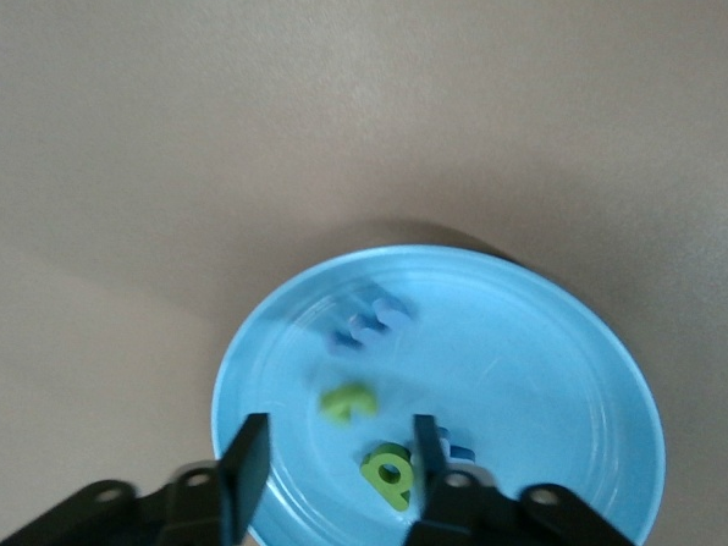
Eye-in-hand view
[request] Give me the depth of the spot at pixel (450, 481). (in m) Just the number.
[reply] 0.114
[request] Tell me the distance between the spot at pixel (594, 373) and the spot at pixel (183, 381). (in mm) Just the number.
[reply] 204
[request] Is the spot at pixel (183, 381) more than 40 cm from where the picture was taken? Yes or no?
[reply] no
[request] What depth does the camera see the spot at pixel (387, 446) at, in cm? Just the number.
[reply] 23.2
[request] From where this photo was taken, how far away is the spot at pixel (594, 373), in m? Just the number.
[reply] 0.198
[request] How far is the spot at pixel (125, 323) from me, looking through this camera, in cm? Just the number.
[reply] 25.3
